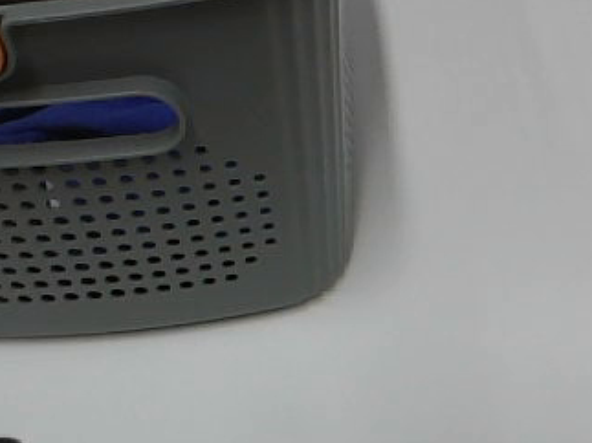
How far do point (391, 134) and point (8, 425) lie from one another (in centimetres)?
26.2

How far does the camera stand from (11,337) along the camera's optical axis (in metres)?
0.465

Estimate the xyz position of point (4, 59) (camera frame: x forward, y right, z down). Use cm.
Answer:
(31.8, -9.6, -5.3)

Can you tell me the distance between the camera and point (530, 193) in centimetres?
49.5

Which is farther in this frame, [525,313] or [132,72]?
[525,313]

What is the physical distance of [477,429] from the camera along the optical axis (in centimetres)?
39.8

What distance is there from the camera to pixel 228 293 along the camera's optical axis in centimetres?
43.6

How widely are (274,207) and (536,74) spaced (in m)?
0.249

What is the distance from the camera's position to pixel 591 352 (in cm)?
41.8

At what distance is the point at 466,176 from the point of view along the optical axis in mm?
509

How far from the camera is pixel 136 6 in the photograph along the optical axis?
1.009 ft

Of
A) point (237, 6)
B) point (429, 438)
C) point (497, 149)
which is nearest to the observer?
point (237, 6)

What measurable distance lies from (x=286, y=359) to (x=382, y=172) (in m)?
0.135

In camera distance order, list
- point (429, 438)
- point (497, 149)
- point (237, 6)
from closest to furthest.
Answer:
point (237, 6)
point (429, 438)
point (497, 149)

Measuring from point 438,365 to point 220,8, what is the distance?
0.200 meters

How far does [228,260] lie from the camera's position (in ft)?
1.370

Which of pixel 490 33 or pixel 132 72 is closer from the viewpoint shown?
pixel 132 72

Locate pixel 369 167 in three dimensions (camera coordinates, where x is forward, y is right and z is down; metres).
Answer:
(0.522, 0.042, -0.031)

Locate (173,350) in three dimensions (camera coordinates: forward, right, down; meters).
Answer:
(0.449, -0.059, 0.063)

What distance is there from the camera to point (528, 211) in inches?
19.11

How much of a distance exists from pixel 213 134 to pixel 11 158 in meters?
0.076

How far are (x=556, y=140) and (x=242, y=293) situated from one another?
0.213 m

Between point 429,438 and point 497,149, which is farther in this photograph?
point 497,149
